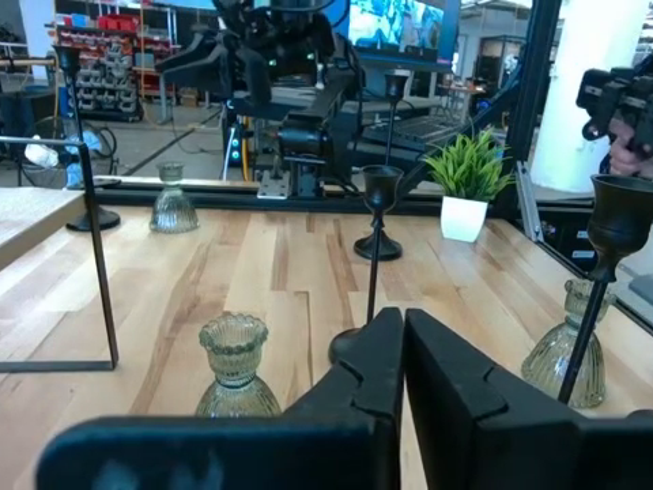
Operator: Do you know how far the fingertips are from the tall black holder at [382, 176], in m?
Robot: 0.272
